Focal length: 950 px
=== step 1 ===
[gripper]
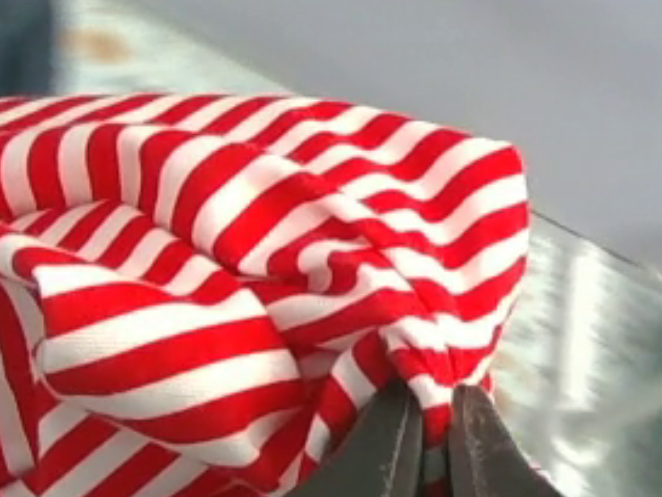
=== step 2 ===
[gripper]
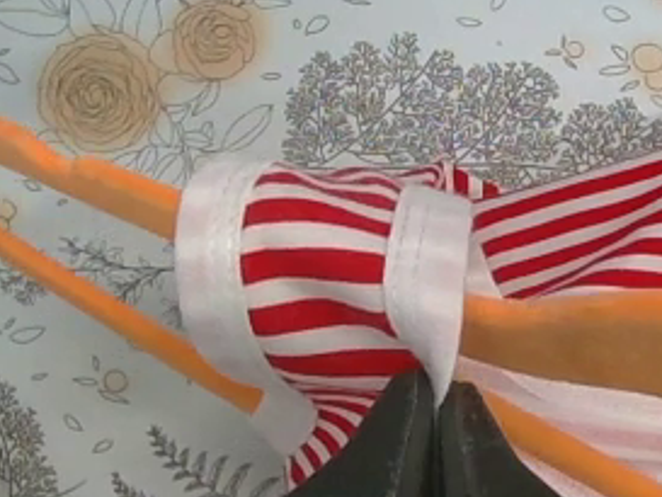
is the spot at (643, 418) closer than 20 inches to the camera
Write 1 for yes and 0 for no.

1

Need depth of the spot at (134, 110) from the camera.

Approximately 12.5 inches.

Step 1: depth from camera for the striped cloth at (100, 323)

5.5 inches from the camera.

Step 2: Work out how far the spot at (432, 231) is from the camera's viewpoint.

5.8 inches from the camera.

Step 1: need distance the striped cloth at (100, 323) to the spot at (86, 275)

Straight line: 0.4 inches.

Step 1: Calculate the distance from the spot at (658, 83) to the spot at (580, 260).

Straight line: 7.0 inches.

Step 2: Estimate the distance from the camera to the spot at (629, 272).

Somewhere near 9.6 inches.

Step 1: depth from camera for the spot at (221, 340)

Somewhere near 5.5 inches.

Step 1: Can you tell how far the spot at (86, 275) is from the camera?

Approximately 5.8 inches.

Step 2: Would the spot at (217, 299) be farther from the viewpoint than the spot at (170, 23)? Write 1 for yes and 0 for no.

0

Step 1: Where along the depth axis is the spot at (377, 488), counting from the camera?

3.8 inches from the camera.

